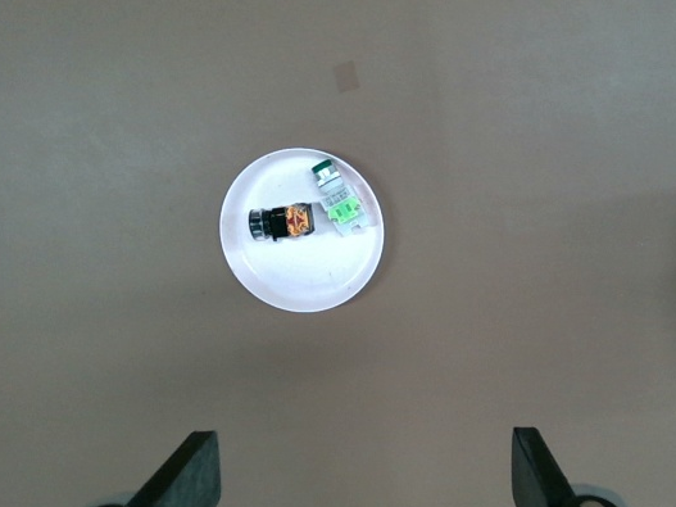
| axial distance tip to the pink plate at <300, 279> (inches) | 16.5 |
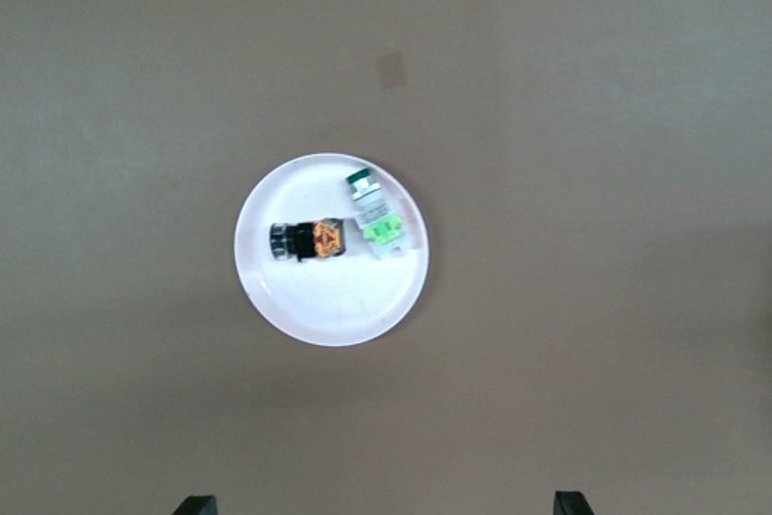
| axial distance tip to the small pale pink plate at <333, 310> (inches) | 16.0 |
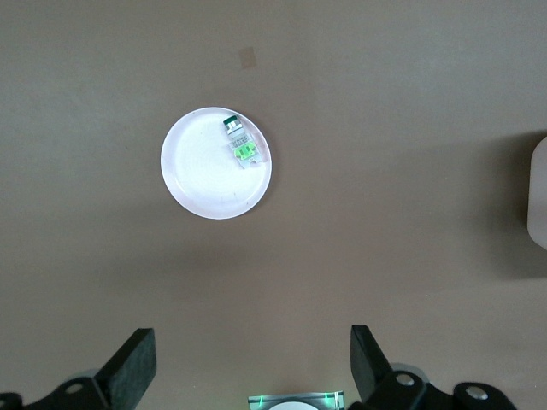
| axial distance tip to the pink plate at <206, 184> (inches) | 16.3 |
